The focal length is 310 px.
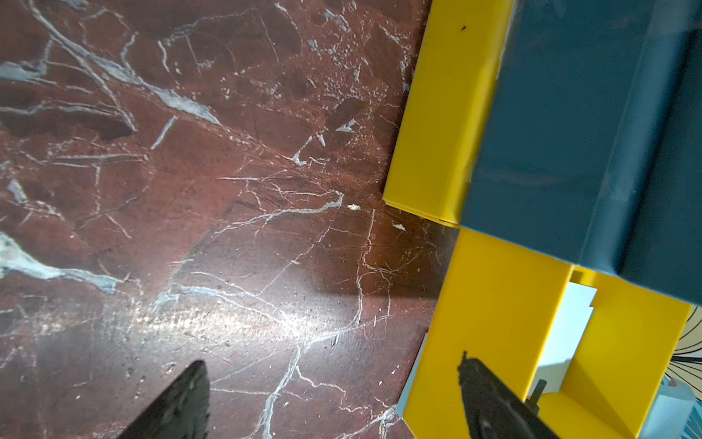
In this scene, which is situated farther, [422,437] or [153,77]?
[422,437]

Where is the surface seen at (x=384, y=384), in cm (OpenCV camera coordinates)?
(2.9, 14.2, 29.7)

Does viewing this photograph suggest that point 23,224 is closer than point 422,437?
Yes

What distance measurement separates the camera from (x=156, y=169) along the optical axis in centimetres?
16.6

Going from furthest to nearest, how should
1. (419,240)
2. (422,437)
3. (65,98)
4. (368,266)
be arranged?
(419,240) → (368,266) → (422,437) → (65,98)

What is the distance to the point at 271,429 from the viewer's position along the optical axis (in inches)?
9.59

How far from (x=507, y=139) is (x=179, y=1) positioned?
189 millimetres

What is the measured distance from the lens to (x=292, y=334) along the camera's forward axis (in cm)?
23.5

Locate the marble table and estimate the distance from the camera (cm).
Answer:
(110, 114), 15.0 cm

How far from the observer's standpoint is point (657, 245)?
113mm

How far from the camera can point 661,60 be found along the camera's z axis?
0.12 meters

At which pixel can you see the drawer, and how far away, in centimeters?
[608, 114], 12.6 centimeters

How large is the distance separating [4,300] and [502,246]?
0.25m

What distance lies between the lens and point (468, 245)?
0.592ft

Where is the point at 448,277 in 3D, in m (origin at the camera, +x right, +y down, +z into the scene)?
(0.058, 0.032, 0.190)

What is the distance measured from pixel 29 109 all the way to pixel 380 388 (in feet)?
1.02

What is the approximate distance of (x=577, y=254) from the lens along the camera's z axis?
0.420 ft

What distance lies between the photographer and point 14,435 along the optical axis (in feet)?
0.53

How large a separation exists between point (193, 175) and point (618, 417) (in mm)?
353
